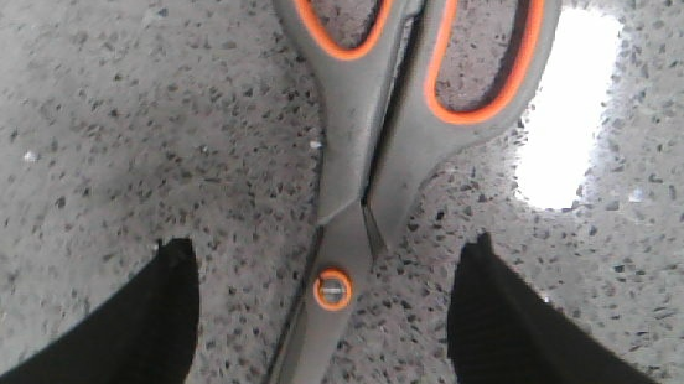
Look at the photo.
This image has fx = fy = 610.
To touch the scissors, the robot must shift its gripper 0.7 in to the right, 0.3 in up and 2.2 in forward.
